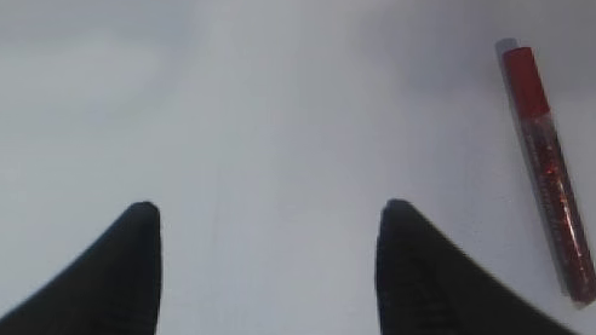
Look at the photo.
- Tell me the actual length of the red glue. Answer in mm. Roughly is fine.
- I'd guess 127 mm.
